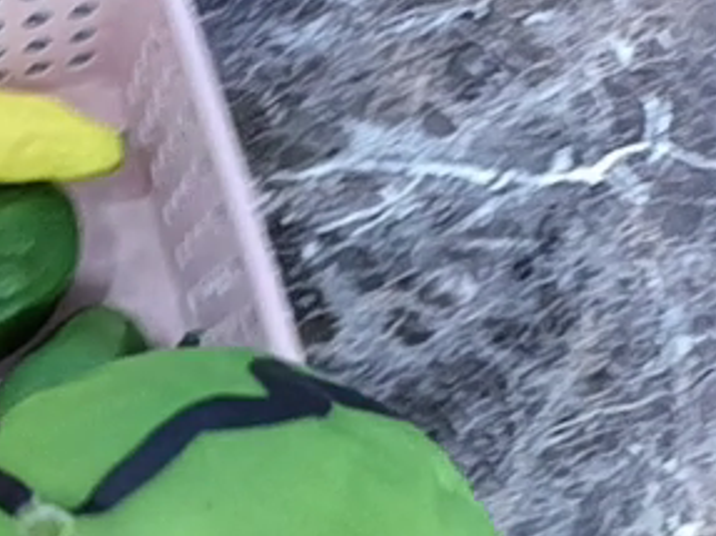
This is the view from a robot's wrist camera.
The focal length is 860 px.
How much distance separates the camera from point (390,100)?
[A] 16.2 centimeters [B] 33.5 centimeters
B
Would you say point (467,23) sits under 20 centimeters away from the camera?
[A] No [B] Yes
A
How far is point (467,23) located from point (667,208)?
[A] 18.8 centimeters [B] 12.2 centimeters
B
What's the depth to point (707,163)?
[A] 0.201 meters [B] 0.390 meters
B
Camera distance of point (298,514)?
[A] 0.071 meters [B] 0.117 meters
A
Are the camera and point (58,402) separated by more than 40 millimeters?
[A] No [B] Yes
B
